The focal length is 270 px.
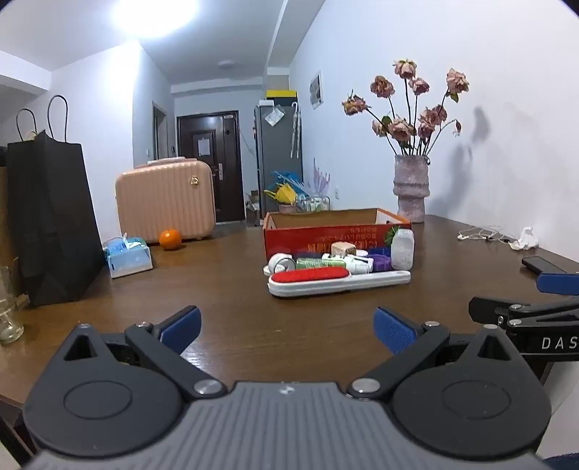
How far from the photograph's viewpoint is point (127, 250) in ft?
1.672

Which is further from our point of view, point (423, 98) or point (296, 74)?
point (296, 74)

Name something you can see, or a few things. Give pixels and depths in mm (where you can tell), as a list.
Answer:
- pink case (165, 199): 722 mm
- green tube (311, 262): 469 mm
- tape roll (280, 263): 469 mm
- white plastic jar (402, 248): 470 mm
- brown wooden table (224, 289): 441 mm
- black paper bag (51, 217)

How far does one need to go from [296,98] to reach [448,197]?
2.850 metres

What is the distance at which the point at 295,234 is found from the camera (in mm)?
553

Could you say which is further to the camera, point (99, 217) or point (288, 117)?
point (288, 117)

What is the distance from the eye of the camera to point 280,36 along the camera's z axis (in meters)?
2.480

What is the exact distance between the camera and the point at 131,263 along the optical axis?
516mm

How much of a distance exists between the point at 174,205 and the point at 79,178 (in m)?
0.299

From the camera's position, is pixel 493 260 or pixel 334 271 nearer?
pixel 334 271

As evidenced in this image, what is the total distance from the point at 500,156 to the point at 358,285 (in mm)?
698

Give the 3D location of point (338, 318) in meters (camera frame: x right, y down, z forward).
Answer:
(0.066, 0.101, 0.340)

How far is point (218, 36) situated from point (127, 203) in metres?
3.066

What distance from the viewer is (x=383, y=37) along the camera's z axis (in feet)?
3.653

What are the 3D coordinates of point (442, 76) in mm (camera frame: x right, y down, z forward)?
(615, -662, 800)

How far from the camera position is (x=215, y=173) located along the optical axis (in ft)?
15.774

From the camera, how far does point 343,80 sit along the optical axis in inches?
68.74

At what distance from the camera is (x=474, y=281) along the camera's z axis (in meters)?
0.395
